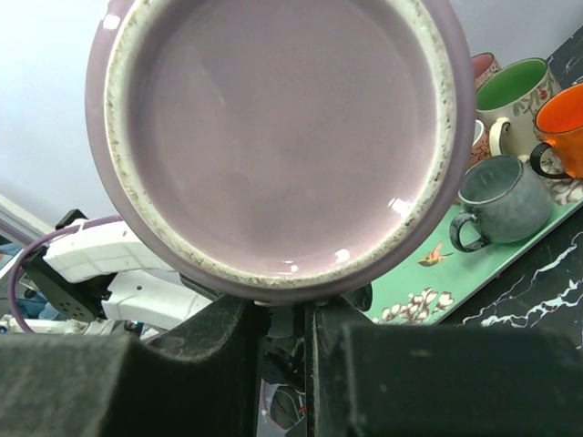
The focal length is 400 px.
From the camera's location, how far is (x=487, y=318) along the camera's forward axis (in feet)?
1.478

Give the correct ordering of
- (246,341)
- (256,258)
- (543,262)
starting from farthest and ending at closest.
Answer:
(543,262), (256,258), (246,341)

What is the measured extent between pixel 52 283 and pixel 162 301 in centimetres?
12.7

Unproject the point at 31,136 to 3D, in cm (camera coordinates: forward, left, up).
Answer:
(68.5, 44.2, 14.0)

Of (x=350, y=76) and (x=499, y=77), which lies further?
(x=499, y=77)

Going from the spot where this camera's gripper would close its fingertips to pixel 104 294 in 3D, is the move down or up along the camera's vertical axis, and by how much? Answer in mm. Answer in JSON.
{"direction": "down", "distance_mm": 77}

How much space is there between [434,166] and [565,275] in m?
0.426

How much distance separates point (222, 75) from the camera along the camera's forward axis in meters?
0.090

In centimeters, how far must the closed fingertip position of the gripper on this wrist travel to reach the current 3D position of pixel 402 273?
48.5

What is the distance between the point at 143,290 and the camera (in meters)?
0.512

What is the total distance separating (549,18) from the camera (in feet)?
2.386

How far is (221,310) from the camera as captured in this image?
0.093 meters

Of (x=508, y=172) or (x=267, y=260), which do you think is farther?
(x=508, y=172)

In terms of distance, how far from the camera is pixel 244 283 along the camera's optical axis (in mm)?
93

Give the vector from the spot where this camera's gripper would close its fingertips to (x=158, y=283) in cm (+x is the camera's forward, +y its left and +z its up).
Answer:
(37.3, 17.1, -6.6)

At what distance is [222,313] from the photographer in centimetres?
9.1

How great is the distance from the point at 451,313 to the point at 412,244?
0.443 m

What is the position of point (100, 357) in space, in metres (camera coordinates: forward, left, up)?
(0.032, 0.015, -0.011)

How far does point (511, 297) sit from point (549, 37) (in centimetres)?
58.4

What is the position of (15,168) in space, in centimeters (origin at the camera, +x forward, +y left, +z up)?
(70.3, 48.2, 8.7)

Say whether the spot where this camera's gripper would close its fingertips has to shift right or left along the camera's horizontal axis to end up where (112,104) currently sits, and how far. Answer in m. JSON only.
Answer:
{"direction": "left", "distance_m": 0.036}

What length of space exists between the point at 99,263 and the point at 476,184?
17.85 inches

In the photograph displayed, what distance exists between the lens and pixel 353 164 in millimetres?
94

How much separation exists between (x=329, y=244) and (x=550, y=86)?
53.4cm

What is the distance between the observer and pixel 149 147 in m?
0.091

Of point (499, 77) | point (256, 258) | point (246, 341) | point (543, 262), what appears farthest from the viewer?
point (499, 77)

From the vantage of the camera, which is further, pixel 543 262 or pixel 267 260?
pixel 543 262
